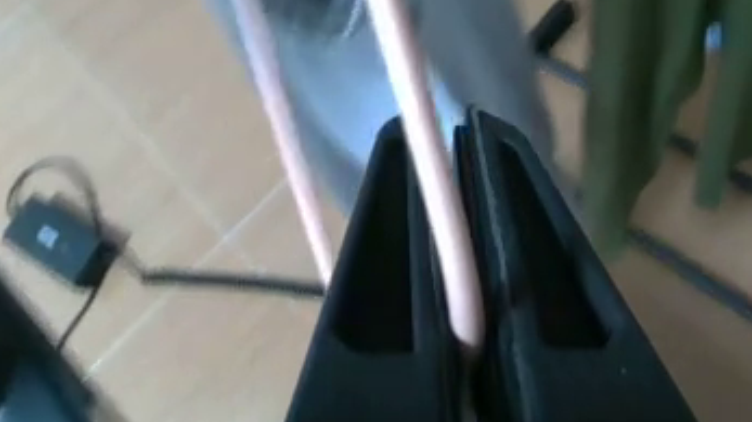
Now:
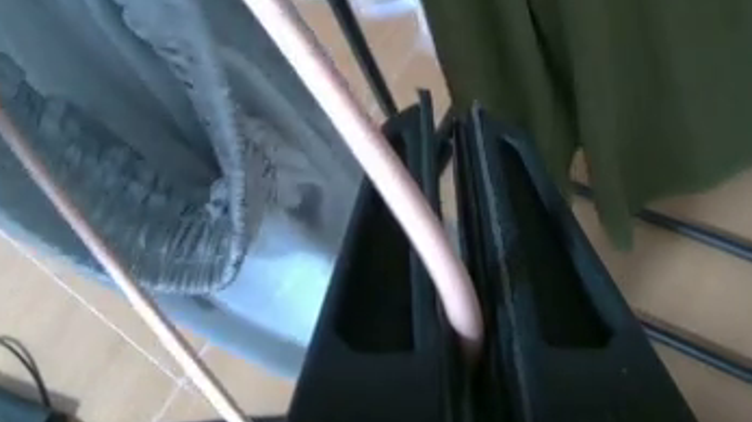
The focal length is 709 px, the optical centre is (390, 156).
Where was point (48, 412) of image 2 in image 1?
[99, 239]
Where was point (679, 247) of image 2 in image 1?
[749, 206]
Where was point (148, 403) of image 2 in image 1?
[193, 249]
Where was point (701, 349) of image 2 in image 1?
[745, 304]
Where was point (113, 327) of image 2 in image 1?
[172, 174]
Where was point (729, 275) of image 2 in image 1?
out of view
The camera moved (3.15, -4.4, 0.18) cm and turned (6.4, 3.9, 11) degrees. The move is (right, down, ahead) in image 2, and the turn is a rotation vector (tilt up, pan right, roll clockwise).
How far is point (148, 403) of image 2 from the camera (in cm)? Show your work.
Match in image 1: (193, 249)
Lens distortion: small
Without the rotation = (193, 249) rotated by (-6.4, -3.9, -11) degrees = (165, 376)
Parallax in y = 376 − 403 = -27 px
Pixels from centre = 376 − 156 = 220 px
Depth = (focal length × move down − pixels from centre × move ahead) / parallax = (709 × (-4.4) − 220 × 0.18) / (-27) = (-3119.6 − 39.6) / (-27) = -3159.2 / (-27) = 117.0 cm
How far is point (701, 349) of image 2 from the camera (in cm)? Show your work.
Match in image 1: (745, 304)
Lens distortion: small
Without the rotation = (745, 304) rotated by (-6.4, -3.9, -11) degrees = (723, 316)
Parallax in y = 316 − 349 = -33 px
Pixels from centre = 316 − 156 = 160 px
Depth = (focal length × move down − pixels from centre × move ahead) / parallax = (709 × (-4.4) − 160 × 0.18) / (-33) = (-3119.6 − 28.8) / (-33) = -3148.4 / (-33) = 95.4 cm
